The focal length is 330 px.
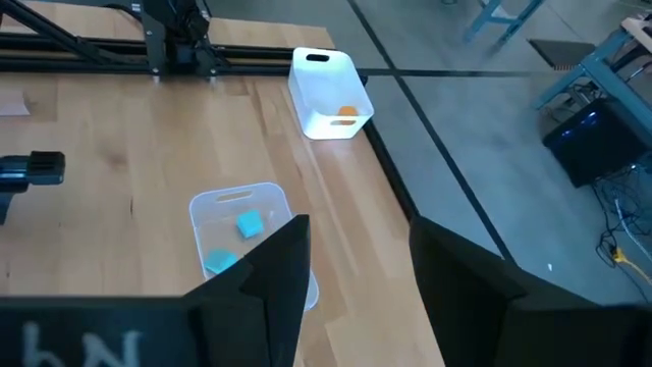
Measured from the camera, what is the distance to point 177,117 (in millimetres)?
609

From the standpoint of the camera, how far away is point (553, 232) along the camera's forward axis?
2.16 meters

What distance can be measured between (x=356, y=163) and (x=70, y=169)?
0.50m

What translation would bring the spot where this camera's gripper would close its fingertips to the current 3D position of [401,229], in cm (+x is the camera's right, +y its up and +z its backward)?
(14.1, -7.8, -54.5)

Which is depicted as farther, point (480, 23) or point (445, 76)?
point (480, 23)

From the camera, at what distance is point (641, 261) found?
232.3cm

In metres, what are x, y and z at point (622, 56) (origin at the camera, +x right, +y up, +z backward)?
(2.323, 0.973, -2.544)

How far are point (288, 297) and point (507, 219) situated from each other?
7.566 ft

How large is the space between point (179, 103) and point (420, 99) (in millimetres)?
2093

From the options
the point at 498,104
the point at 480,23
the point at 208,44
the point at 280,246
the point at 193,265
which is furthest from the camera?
the point at 480,23

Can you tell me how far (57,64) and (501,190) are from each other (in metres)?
2.34

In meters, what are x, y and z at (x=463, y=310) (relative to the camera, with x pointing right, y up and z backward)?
(0.031, -0.029, -0.073)

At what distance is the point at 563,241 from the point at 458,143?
93.3 cm

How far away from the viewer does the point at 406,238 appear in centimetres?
64.8

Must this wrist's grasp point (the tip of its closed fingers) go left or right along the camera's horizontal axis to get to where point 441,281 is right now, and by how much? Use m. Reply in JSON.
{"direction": "right", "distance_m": 0.019}

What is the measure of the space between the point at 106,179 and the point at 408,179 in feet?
5.45

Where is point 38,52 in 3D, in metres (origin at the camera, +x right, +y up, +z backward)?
(-0.501, 0.224, -0.567)

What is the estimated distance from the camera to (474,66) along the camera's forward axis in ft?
9.77

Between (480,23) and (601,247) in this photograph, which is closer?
(601,247)

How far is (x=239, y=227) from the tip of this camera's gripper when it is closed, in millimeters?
444

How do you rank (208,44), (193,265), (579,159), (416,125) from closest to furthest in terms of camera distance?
(193,265) < (208,44) < (416,125) < (579,159)

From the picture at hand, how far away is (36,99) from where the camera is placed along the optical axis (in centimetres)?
53.4

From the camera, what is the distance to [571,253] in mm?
2110

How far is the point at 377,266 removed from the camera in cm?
59.4

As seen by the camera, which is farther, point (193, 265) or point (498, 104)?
point (498, 104)

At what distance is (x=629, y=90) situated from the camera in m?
2.34

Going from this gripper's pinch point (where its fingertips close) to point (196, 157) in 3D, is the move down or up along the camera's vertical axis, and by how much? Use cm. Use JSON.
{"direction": "up", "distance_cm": 6.1}
